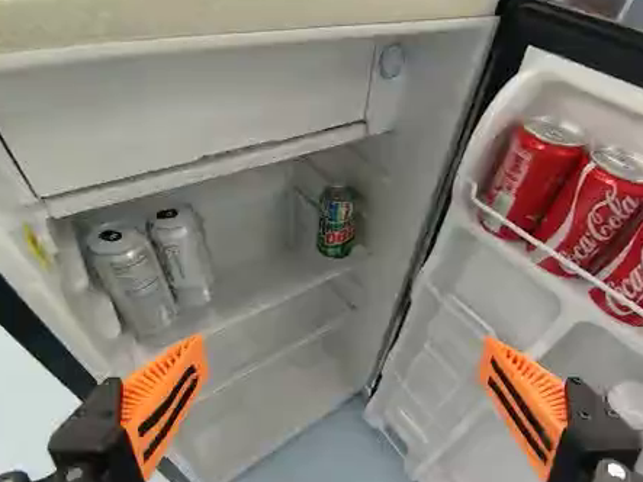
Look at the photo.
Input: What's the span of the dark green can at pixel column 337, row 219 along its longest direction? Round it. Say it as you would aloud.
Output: Twelve centimetres.
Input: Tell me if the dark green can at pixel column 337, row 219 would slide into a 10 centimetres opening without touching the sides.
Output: Yes.
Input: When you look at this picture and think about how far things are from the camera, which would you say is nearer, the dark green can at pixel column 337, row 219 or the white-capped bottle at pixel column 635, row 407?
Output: The white-capped bottle.
